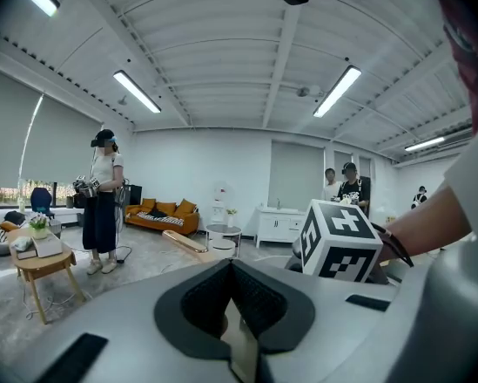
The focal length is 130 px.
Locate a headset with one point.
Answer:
[103, 137]

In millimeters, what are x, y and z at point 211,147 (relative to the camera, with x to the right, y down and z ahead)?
(-680, -1101, 3103)

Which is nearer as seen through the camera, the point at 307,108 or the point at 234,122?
the point at 307,108

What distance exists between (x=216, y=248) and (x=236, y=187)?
156.3 cm

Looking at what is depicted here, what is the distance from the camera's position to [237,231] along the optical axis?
206.0 cm

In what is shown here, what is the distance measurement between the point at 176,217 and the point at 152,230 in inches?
27.43

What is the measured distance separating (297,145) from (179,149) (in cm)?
303.5

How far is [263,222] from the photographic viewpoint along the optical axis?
254.4 centimetres

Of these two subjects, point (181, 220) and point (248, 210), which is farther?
point (248, 210)

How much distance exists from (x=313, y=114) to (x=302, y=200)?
6.532 feet

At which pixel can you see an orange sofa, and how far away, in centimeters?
(162, 215), 262.9 centimeters

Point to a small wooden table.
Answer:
[41,264]

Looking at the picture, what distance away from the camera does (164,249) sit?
1.913m

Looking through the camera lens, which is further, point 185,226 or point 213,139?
point 213,139

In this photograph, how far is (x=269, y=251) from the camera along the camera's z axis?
2353 mm

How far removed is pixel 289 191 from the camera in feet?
10.306

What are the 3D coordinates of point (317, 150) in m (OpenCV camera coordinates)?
(2.114, -1.108, 3.197)

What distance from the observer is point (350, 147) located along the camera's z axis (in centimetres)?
311.4

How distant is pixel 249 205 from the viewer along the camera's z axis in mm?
3043

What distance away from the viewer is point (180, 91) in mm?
2013
